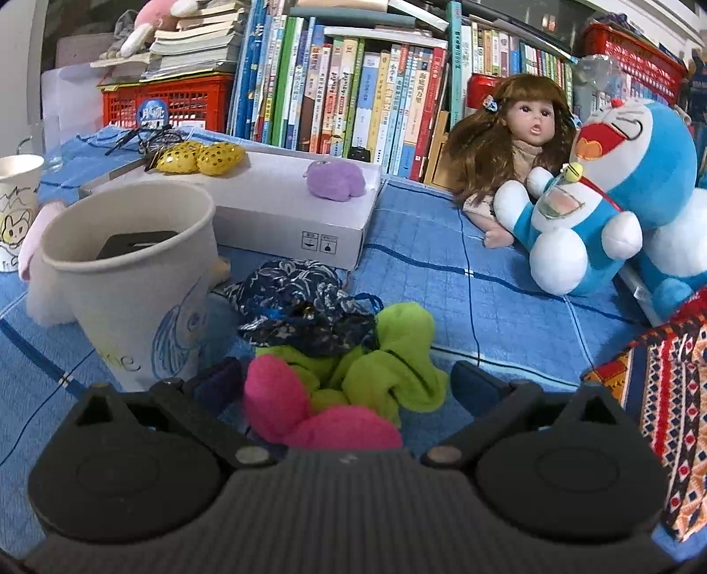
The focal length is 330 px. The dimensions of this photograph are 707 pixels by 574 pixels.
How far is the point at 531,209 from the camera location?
324 mm

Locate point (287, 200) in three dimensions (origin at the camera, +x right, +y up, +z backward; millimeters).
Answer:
(-66, 87, -343)

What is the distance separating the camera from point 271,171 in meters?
0.408

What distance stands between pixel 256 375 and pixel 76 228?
0.101 meters

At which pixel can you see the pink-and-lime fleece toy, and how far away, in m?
(345, 393), 0.126 m

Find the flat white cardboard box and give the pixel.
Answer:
(283, 207)

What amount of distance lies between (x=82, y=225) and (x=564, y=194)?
0.355m

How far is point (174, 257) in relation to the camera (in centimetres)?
9.5

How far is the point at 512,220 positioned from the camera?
0.331 meters

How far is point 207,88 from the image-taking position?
0.466 meters

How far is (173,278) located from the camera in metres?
0.100

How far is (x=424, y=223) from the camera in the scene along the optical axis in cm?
35.2

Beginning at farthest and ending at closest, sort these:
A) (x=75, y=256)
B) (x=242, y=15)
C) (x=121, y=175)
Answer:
(x=242, y=15) > (x=121, y=175) > (x=75, y=256)

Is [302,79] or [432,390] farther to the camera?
[302,79]

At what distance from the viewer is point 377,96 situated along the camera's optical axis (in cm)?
48.9

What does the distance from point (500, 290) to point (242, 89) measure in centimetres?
51.6

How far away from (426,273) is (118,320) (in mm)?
224

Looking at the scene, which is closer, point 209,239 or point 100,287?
point 100,287

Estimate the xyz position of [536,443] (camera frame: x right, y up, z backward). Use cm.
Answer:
(3.8, -3.3, -5.3)
